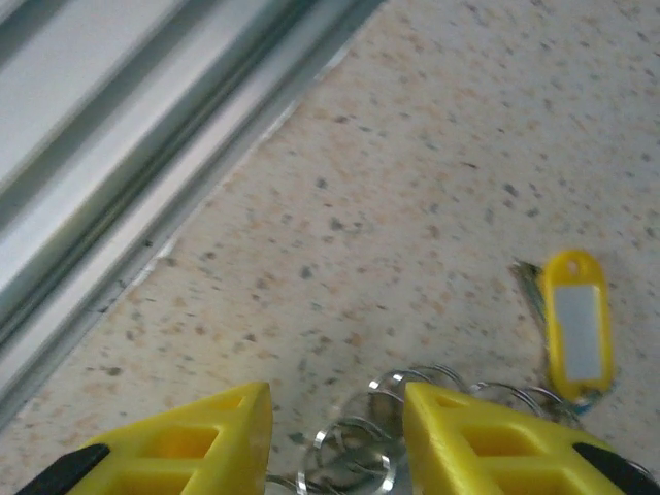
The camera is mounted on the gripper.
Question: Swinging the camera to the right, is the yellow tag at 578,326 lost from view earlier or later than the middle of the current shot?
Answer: later

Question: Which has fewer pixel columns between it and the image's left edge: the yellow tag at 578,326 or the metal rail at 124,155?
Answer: the metal rail

